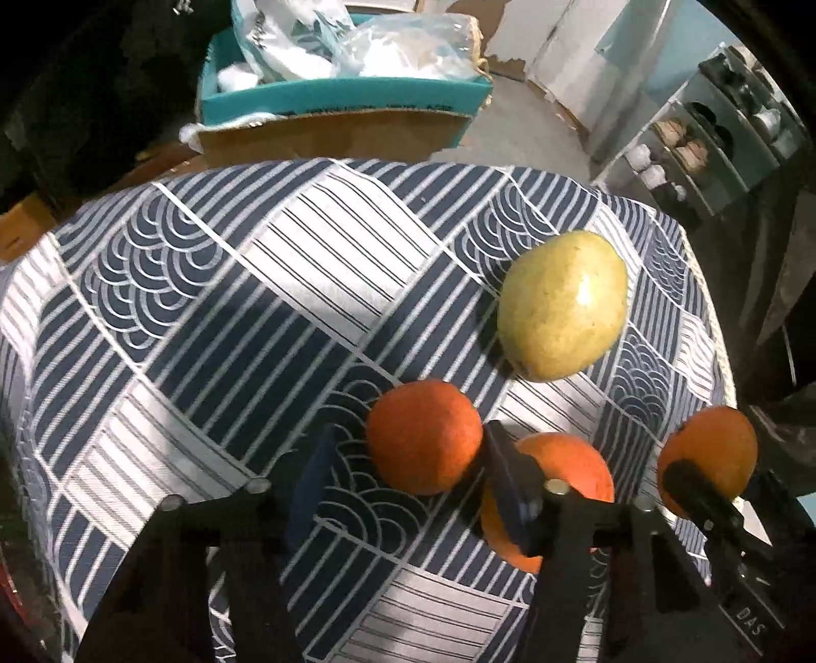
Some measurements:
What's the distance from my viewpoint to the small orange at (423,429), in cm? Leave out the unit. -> 10.2
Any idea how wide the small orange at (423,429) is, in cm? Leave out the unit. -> 4.2
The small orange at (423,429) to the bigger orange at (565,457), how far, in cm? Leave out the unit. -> 5.8
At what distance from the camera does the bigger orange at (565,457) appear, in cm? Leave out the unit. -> 10.5
